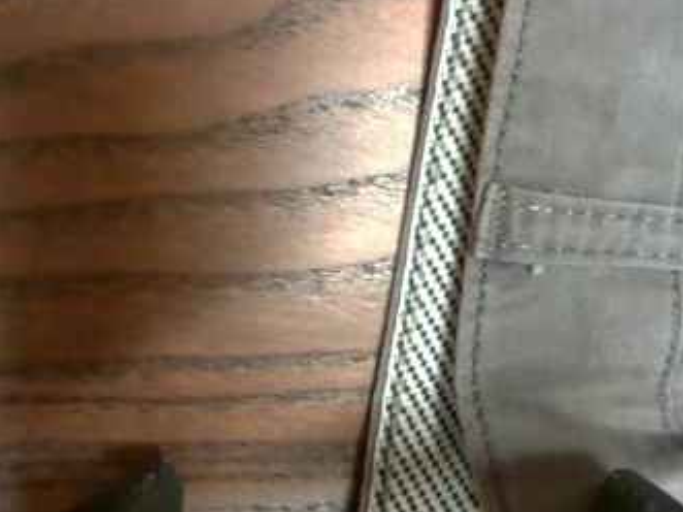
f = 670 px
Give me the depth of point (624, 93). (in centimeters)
about 10.5 centimeters

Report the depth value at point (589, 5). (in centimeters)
about 10.3 centimeters

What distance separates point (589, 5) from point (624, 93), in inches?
about 0.6 inches

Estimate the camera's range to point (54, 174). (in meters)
about 0.094 meters

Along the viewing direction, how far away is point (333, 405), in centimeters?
about 10.4 centimeters

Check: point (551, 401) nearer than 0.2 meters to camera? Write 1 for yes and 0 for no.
1

